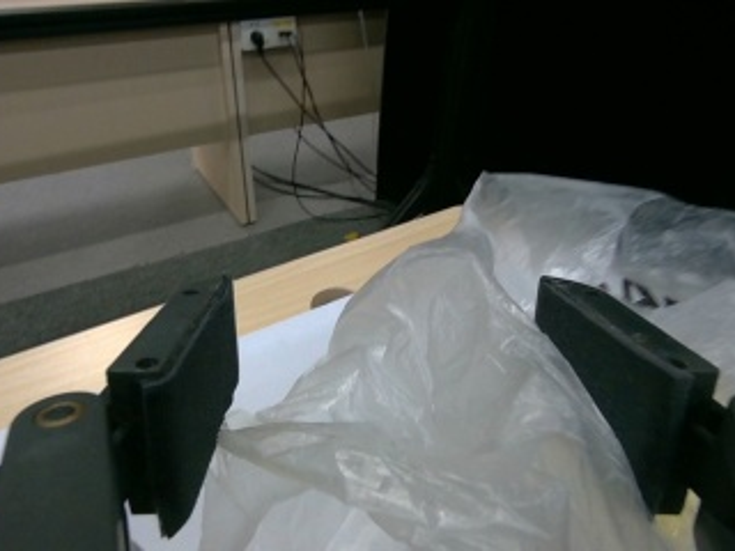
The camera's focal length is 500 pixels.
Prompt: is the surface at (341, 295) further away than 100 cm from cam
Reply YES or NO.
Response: NO

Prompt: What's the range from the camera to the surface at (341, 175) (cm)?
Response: Roughly 204.7 cm from the viewpoint.

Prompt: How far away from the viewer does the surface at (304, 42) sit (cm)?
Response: Maybe 154.3 cm.

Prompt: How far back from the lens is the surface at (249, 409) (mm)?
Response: Roughly 348 mm from the viewpoint.

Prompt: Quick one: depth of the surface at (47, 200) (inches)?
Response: The surface at (47, 200) sits about 75.2 in away.

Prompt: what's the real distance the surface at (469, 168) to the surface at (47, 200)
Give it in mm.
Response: About 1636 mm.

